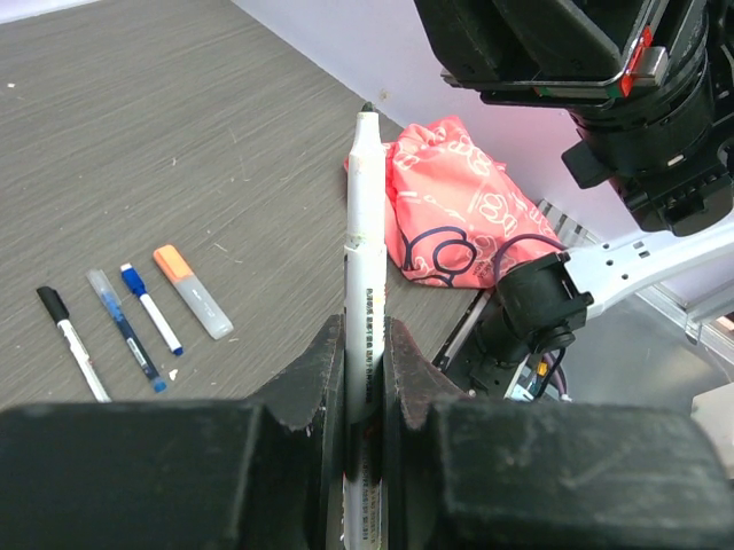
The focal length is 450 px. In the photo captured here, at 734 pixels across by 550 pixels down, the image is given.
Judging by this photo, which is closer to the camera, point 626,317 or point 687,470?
point 687,470

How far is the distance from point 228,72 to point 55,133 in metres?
0.259

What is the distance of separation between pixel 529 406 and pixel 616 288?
1.419ft

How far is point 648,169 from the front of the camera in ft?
0.743

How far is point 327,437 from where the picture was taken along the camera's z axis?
3.35 inches

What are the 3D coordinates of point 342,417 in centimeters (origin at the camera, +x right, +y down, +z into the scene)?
(-0.6, 3.5, 11.3)

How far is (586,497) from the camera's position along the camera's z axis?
0.101 ft

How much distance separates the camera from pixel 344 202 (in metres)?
0.603

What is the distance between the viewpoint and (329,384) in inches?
3.59

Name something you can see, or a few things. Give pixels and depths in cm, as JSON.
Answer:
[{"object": "white pen", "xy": [365, 229], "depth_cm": 10.0}]

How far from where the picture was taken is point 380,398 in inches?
4.29

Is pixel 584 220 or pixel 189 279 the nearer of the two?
pixel 189 279

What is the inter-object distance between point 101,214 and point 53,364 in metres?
0.171

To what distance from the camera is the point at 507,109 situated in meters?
0.674

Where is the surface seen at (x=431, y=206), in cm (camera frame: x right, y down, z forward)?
(7.9, -8.6, 54.9)

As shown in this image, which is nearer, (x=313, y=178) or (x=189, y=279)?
(x=189, y=279)

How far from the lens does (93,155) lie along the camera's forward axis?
0.518m

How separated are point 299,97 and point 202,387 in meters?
0.470
